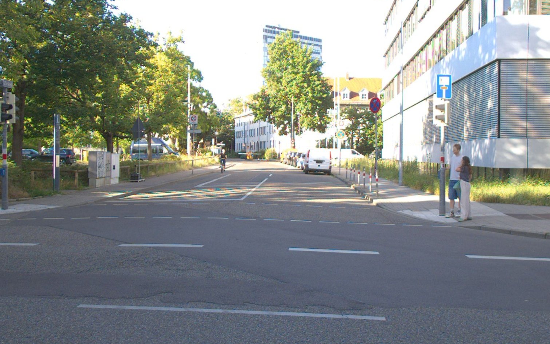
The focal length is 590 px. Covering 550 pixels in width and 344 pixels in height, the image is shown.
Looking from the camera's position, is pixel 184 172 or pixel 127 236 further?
pixel 184 172

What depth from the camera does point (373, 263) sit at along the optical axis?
8.71 metres

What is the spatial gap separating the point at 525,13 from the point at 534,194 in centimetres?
937

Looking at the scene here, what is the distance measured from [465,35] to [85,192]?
20.1 metres

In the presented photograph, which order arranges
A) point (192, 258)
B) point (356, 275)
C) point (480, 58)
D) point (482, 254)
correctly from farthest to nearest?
point (480, 58)
point (482, 254)
point (192, 258)
point (356, 275)

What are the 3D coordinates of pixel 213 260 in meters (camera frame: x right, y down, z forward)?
(-0.90, 1.23, 8.58)

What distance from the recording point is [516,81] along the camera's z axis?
79.3ft

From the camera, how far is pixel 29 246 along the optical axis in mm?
9969

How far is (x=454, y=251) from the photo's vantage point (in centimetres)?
974

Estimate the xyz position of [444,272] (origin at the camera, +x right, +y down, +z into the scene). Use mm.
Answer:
(2262, 1287, 7935)

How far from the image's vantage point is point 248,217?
1432 centimetres

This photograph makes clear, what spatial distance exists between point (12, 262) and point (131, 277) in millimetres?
2317

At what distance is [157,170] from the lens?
36959 millimetres

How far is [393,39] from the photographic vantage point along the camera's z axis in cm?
6001

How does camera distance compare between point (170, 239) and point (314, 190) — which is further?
point (314, 190)

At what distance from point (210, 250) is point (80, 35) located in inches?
657

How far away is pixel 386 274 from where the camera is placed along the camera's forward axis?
25.4 feet

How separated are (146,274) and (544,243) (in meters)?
7.56

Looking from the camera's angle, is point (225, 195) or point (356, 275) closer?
point (356, 275)

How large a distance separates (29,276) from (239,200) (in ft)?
37.9

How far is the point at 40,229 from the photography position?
41.3 feet

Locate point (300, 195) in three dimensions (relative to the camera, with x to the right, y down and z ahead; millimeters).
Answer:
(970, 825, 22061)

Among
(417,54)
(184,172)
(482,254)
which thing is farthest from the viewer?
(417,54)
